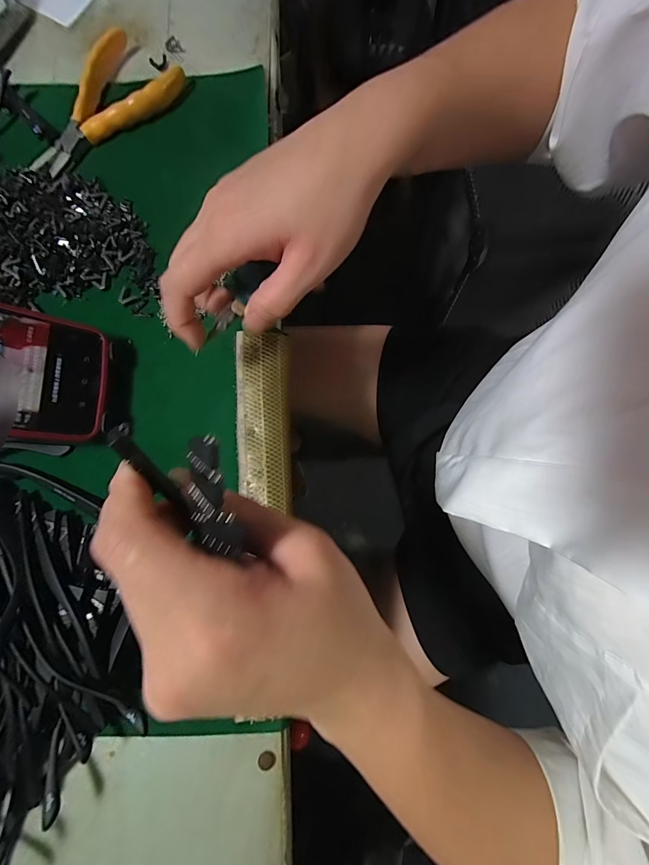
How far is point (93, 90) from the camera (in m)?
0.292
